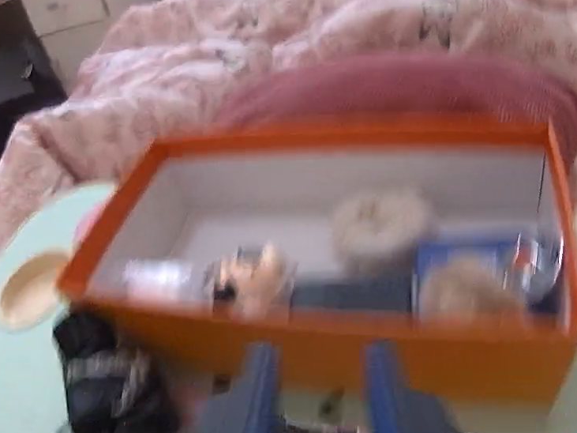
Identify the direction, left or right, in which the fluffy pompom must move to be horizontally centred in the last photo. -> left
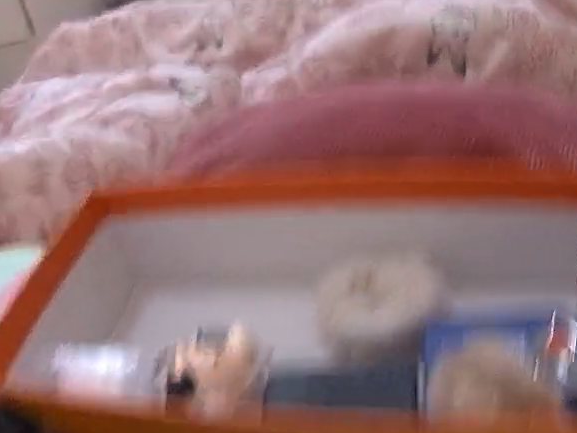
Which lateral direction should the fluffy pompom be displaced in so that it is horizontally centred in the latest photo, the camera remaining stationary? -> left
